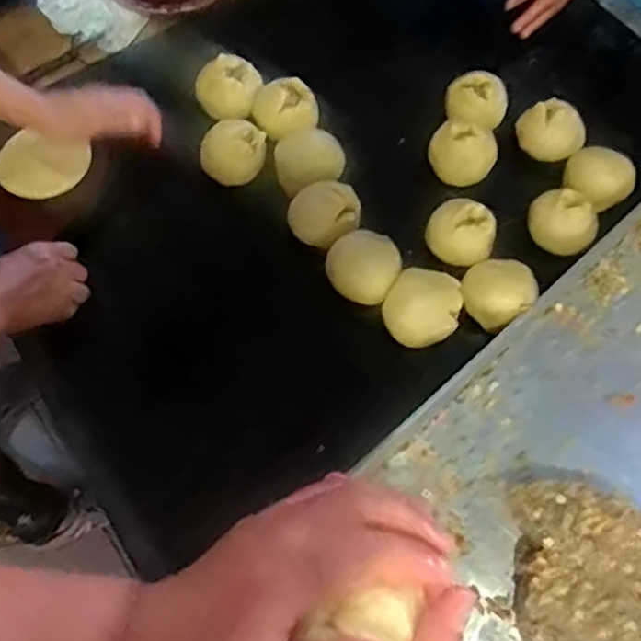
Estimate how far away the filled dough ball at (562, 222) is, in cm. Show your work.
Opposite edges: (526, 222), (598, 222)
Actual size: about 7.9 cm
Size in the image = 598 - 526 = 72 px
Focal length: about 690 px
Depth = focal length * actual size / size in the image = 690 * 7.9 / 72 = 75.7 cm
